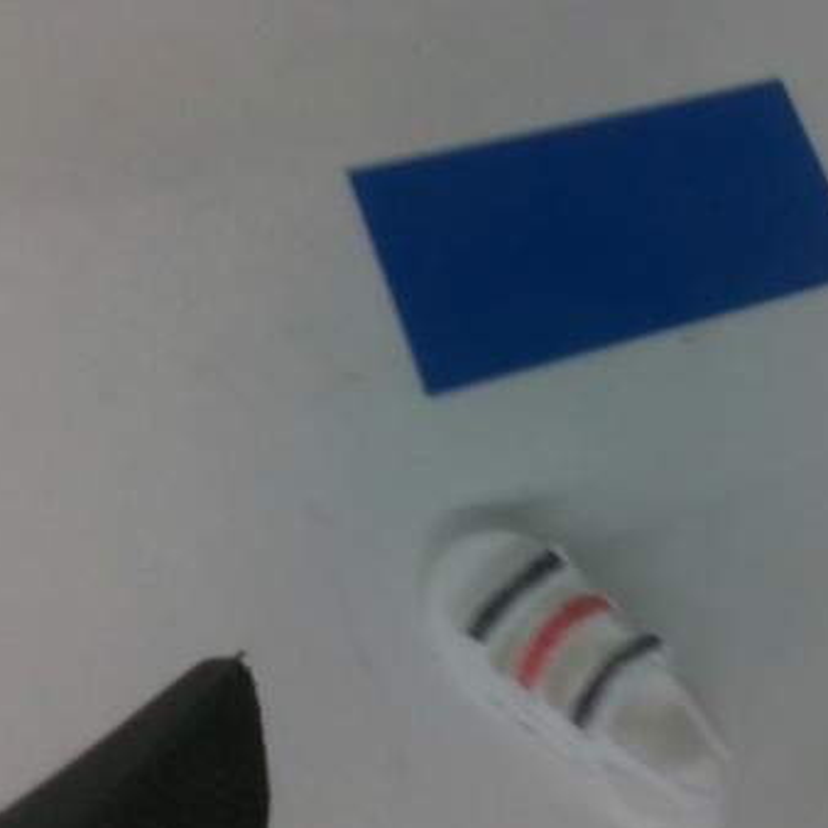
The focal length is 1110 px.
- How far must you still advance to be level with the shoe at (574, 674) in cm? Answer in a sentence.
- The forward offset of the shoe at (574, 674) from the gripper's fingertips along the gripper's pointing direction is 19.5 cm.
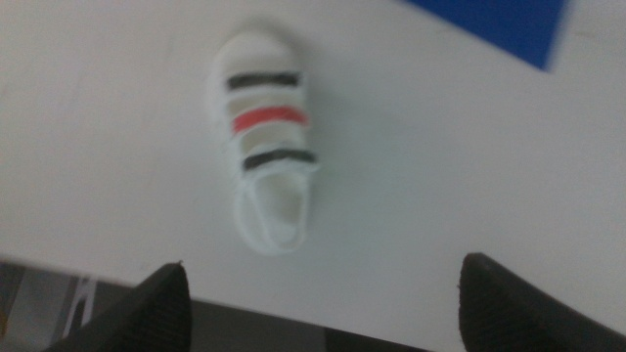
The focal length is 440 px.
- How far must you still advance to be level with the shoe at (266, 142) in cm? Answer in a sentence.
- The forward offset of the shoe at (266, 142) from the gripper's fingertips along the gripper's pointing direction is 11.9 cm.
